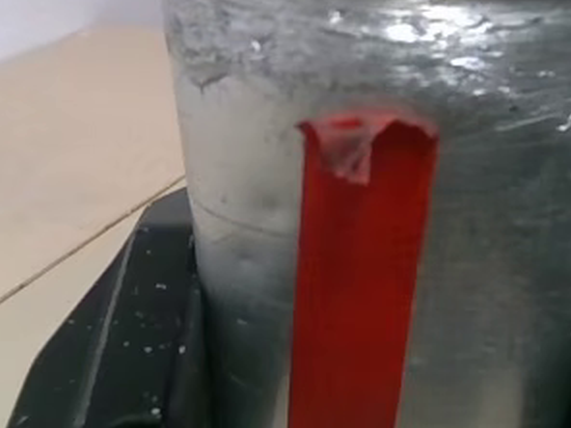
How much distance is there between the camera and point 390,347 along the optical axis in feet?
0.205

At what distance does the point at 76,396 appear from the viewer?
62mm

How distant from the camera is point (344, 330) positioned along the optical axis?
6.2 cm

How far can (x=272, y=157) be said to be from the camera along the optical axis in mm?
60

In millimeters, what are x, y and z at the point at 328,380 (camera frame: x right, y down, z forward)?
(4, 14, 64)

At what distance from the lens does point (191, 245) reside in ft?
0.245

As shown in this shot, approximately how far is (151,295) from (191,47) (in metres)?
0.023

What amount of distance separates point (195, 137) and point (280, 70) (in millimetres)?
11

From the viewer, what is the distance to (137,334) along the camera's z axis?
0.066 meters

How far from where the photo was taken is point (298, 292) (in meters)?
0.062

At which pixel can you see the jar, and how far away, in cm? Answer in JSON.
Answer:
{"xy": [407, 253], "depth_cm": 5.9}

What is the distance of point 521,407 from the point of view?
6.9 centimetres

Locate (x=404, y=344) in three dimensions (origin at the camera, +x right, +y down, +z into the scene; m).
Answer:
(0.010, 0.011, 0.063)
